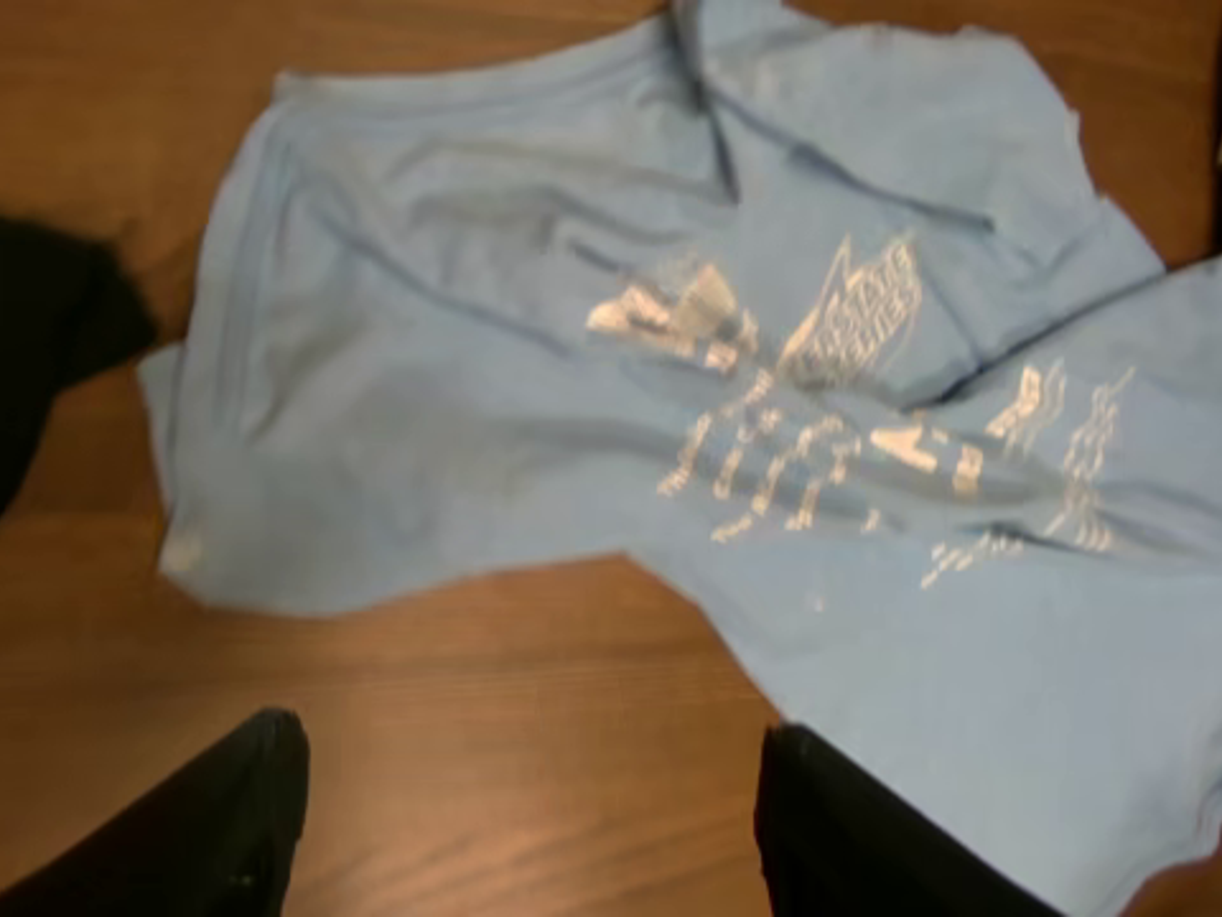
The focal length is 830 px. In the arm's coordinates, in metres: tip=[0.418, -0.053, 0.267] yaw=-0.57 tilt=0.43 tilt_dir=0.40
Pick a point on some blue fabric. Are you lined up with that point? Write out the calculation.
Blue fabric: at (691, 294)
Spot straight below the gripper: (376, 469)
Offset right in the image ≈ 0.145 m
Offset up in the image ≈ 0.080 m
Image right, in the arm's axes = (cos(yaw), sin(yaw)) = (cos(-0.57), sin(-0.57)) = (0.842, -0.540)
Image up, in the arm's axes = (-sin(yaw), cos(yaw)) = (0.540, 0.842)
Move = offset right × image right + offset up × image up = 0.145 × (0.842, -0.540) + 0.080 × (0.540, 0.842) = (0.165, -0.011) m
Target = tip + move = (0.418, -0.053) + (0.165, -0.011) = (0.583, -0.064) m
Length of the move = √(0.165² + (-0.011)²) = 0.165 m
Lined up (within 0.02 m)? 0.165 ≥ 0.02, so no
